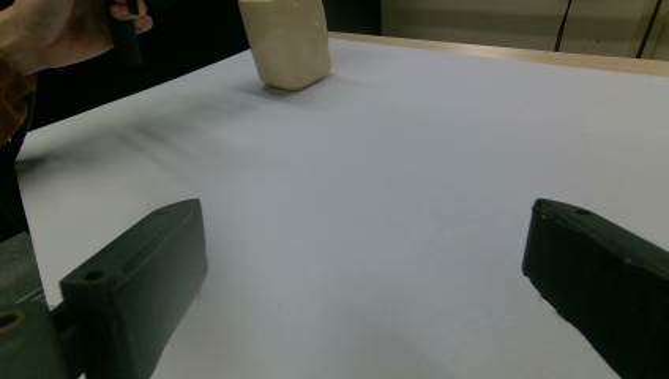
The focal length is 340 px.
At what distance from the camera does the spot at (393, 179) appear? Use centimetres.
26.8 cm from the camera.
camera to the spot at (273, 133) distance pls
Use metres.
About 0.363 m.
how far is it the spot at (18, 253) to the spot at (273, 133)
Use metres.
Just about 1.602 m.
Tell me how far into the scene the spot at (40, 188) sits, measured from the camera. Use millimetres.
It's about 352 mm away.
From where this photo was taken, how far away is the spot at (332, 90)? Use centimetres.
The spot at (332, 90) sits about 42.7 cm away.
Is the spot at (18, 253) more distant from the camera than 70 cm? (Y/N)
Y.
